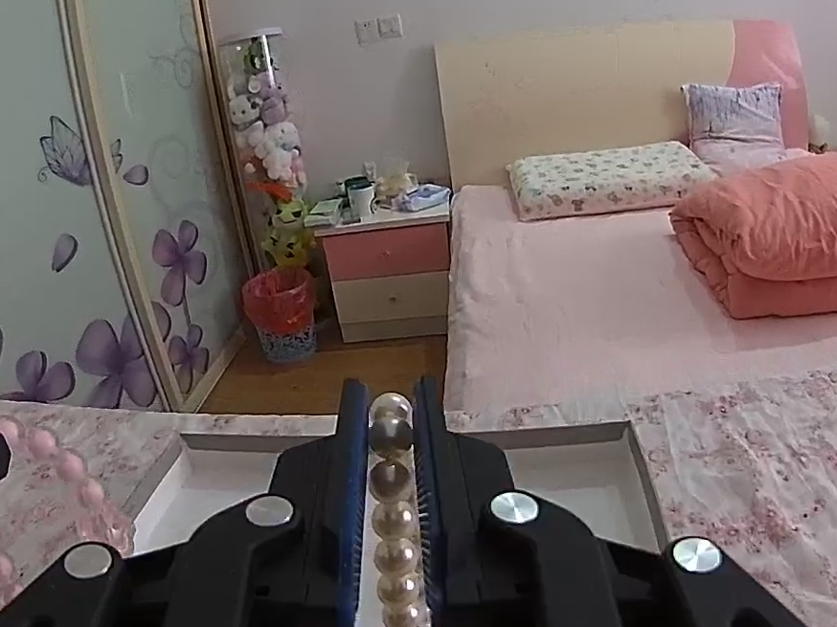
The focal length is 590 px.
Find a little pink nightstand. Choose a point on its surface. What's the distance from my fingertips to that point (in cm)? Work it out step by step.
Where the fingertips would meet: at (395, 409), depth ≈ 12.9 cm
Little pink nightstand: at (389, 266), depth ≈ 207.2 cm
Ahead = object depth − fingertip depth = 207.2 − 12.9 = 194.3 cm
Right of the fingertips ≈ -0.5 cm
Down from the fingertips ≈ 3.2 cm
Distance = √(ahead² + right² + down²) = √(194.3² + (-0.5)² + 3.2²) = 194.3 cm
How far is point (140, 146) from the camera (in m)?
1.737
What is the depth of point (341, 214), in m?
2.130
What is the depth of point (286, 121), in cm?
215.5
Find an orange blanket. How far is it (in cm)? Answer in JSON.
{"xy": [835, 232], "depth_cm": 92.6}
